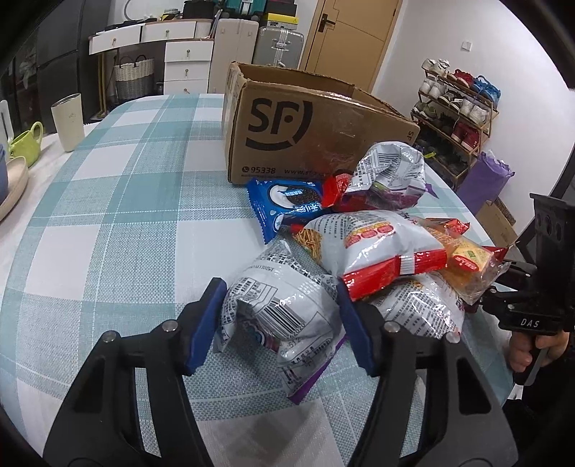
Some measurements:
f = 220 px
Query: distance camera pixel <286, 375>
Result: 9.9 cm
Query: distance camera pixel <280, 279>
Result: 10.4 cm
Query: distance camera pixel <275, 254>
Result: 12.2 cm
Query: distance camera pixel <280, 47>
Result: 125.8 cm
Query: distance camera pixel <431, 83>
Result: 122.3 cm
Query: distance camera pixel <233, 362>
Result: 11.1 cm
